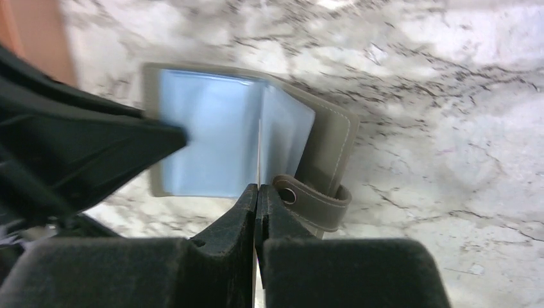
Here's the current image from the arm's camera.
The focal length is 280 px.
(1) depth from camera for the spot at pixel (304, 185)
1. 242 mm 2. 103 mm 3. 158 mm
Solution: 3. 158 mm
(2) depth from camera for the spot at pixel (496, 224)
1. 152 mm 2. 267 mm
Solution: 1. 152 mm
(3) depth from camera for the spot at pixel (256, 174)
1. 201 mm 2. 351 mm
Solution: 1. 201 mm
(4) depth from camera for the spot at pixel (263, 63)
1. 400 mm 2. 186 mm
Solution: 2. 186 mm
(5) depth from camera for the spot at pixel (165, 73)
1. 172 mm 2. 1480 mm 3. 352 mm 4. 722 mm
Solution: 1. 172 mm
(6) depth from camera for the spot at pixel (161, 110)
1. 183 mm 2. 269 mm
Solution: 1. 183 mm
